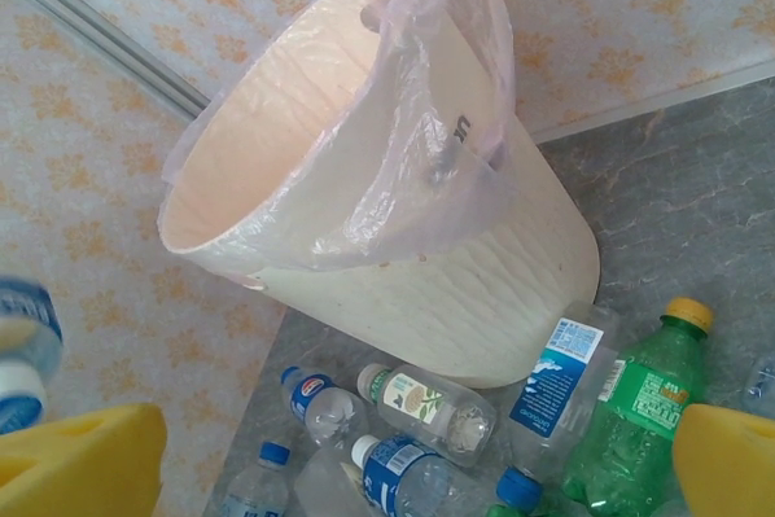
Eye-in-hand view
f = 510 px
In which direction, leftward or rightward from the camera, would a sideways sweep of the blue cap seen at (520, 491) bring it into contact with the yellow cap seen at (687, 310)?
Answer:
Rightward.
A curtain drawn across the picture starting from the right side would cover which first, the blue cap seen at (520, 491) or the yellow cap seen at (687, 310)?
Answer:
The yellow cap.
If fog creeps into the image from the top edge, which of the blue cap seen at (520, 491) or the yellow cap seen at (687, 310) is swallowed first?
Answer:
The yellow cap.
